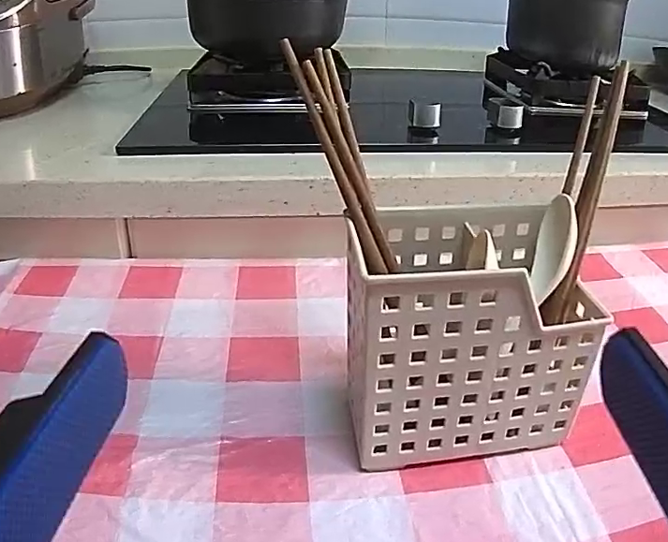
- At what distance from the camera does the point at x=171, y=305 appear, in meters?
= 0.51
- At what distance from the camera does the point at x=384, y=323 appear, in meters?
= 0.29
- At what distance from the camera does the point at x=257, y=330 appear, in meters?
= 0.48
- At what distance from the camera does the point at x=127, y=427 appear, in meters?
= 0.38
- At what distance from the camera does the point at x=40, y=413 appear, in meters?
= 0.09
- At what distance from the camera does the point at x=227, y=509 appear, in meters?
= 0.32
